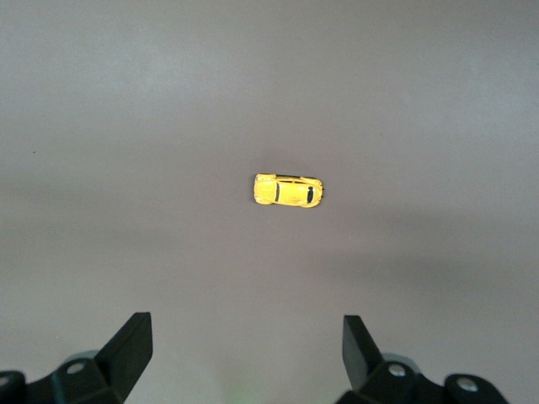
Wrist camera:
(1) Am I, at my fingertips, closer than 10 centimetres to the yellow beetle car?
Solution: no
